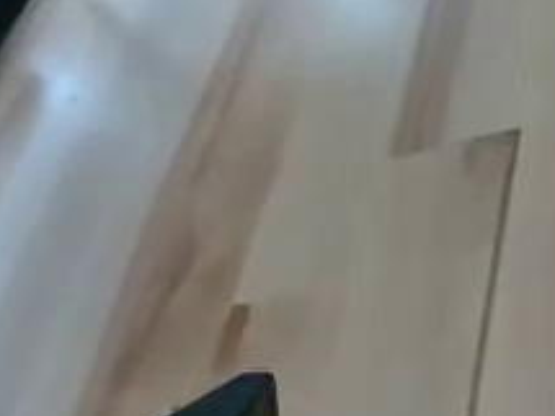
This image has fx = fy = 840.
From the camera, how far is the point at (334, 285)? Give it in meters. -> 0.226 meters
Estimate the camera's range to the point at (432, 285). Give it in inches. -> 8.0 inches
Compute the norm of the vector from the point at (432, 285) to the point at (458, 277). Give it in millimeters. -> 7 millimeters
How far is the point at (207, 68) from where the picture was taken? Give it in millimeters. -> 348 millimeters
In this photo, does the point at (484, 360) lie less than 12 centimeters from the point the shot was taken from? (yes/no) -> No
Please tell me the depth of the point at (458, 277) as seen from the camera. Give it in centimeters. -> 19.9 centimeters
